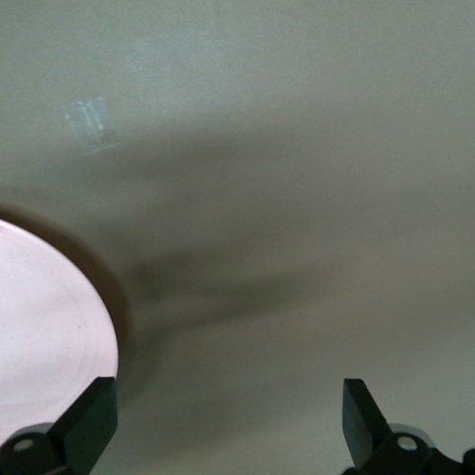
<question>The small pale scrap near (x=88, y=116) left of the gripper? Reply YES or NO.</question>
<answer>YES</answer>
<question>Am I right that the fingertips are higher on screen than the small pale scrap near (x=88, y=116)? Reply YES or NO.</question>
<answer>NO.</answer>
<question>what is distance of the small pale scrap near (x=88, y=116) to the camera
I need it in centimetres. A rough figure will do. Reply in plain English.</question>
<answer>I'd estimate 23 centimetres.</answer>
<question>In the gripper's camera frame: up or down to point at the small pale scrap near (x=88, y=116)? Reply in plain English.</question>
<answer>Shift up, then it points at the small pale scrap near (x=88, y=116).</answer>
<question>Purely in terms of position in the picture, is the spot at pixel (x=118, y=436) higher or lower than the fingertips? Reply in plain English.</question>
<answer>In the picture, the spot at pixel (x=118, y=436) appears lower than the fingertips.</answer>
